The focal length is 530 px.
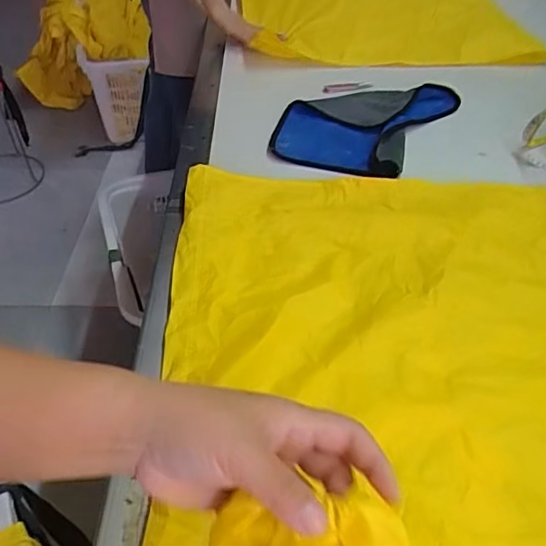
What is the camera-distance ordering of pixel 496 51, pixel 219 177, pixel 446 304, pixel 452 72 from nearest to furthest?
1. pixel 446 304
2. pixel 219 177
3. pixel 452 72
4. pixel 496 51

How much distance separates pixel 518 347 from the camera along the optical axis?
59.7cm

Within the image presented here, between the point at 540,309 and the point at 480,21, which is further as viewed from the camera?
the point at 480,21

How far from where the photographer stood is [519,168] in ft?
3.070

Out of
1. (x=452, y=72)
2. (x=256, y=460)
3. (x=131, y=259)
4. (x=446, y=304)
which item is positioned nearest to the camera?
(x=256, y=460)

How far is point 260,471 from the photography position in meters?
0.255

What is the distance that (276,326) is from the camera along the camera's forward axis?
599 millimetres

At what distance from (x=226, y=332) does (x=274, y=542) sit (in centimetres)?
34.3

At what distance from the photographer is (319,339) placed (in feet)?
1.951

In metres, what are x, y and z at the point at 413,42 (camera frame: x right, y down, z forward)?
(0.356, -0.582, 1.346)

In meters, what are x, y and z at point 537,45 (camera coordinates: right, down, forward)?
(0.664, -0.571, 1.336)

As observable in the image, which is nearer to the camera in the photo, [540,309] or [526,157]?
[540,309]

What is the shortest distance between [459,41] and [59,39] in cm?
189.6

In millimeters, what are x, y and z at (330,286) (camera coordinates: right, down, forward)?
(72, 17, 661)

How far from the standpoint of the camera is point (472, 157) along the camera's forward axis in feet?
3.112

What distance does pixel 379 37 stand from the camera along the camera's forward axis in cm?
132.8

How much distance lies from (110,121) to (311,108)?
177.2 cm

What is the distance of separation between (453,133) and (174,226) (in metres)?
0.585

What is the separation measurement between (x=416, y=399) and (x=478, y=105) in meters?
0.774

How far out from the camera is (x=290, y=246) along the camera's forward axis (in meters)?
0.731

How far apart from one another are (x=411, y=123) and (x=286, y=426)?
0.864 metres

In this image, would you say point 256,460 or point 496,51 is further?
point 496,51

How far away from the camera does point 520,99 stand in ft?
3.659
